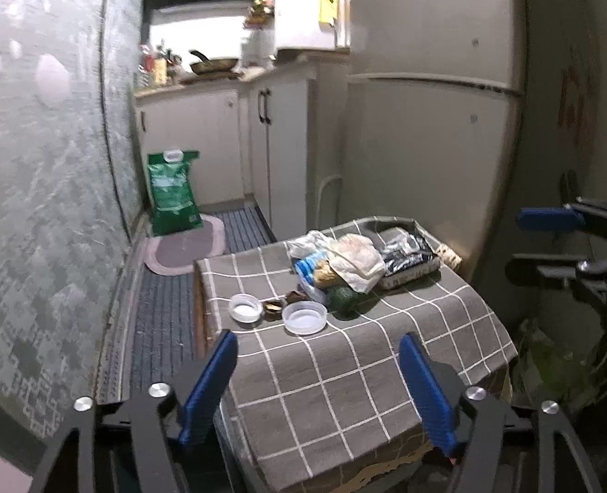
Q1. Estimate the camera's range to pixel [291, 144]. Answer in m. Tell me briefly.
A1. Somewhere near 0.758 m.

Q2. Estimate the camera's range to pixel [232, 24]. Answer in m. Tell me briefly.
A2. Somewhere near 1.395 m.

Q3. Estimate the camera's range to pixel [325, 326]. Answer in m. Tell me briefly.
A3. Somewhere near 0.245 m.

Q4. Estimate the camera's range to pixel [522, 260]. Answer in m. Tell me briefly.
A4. Somewhere near 0.123 m.

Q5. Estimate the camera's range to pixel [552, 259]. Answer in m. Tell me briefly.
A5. Somewhere near 0.111 m.

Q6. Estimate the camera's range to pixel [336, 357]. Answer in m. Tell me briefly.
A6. Somewhere near 0.205 m.

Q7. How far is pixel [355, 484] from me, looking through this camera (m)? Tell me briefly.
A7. Depth: 0.200 m.

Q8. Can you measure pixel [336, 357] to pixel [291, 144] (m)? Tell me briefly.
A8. About 0.668 m.

